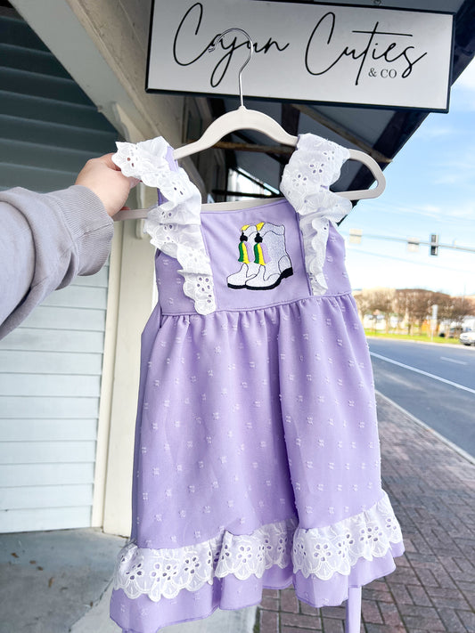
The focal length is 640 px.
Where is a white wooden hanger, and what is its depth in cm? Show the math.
Pixel: (264, 126)
Edge pixels: (178, 148), (379, 166)
Span in the image = sqrt((379 - 178)**2 + (166 - 148)**2) = 202 px
Physical span ~ 20.5 cm
Distance from the camera = focal length * physical span / span in the image = 640 * 20.5 / 202 = 65.0 cm
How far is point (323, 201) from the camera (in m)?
0.64
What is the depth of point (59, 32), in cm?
83.4
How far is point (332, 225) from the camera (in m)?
0.66
